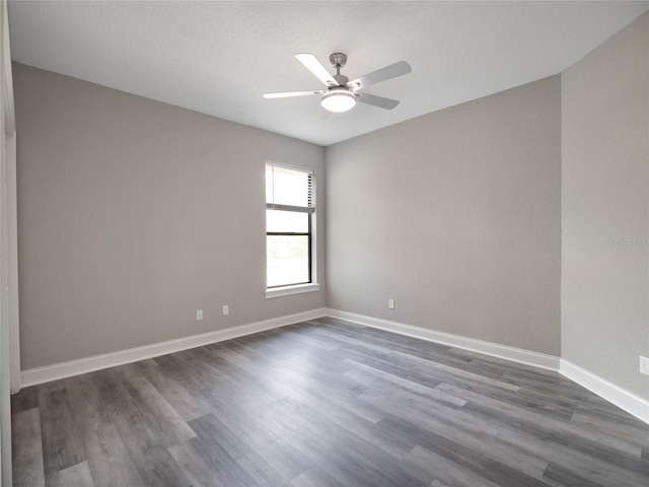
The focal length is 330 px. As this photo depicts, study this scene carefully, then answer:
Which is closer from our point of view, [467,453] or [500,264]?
[467,453]

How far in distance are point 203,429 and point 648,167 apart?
3467mm

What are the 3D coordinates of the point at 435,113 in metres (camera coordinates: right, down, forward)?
(1.31, -1.54, 3.90)

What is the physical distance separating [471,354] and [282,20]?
3.49m

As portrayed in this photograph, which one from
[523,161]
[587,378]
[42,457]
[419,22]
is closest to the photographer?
[42,457]

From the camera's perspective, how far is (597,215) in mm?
2631

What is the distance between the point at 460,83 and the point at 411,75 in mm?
553

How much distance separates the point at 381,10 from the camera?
218 cm

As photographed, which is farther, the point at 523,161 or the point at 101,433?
the point at 523,161

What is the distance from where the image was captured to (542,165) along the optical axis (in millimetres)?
3121

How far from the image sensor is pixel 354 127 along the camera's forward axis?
4406mm

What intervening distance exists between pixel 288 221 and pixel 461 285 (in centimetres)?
255

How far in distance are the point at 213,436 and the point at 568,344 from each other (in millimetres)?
3019

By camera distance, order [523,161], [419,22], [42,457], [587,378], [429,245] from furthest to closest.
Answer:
1. [429,245]
2. [523,161]
3. [587,378]
4. [419,22]
5. [42,457]

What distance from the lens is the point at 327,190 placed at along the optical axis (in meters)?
5.27

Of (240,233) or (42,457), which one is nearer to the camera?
(42,457)

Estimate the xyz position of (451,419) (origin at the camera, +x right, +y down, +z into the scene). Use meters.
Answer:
(0.87, 1.21, 2.26)

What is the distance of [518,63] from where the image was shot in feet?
9.22

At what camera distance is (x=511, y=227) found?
3.33m

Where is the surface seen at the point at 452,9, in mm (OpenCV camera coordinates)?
(843, -1537, 2172)

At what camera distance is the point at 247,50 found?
8.52 ft

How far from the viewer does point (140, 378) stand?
9.62ft

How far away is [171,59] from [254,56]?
69 cm
